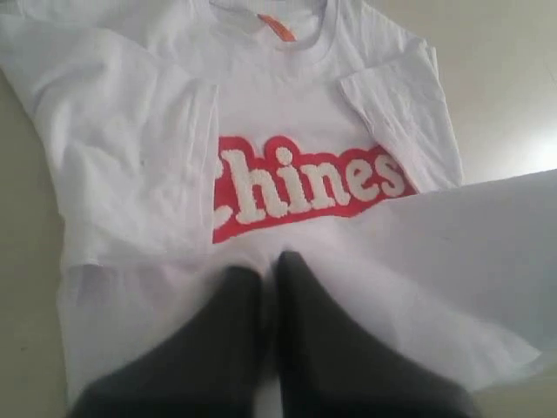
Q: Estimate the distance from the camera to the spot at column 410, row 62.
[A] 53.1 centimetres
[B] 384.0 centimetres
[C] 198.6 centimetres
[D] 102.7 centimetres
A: A
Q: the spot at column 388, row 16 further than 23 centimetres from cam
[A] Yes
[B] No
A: A
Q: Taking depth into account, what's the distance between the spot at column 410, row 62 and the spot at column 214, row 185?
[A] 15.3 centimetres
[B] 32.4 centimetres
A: B
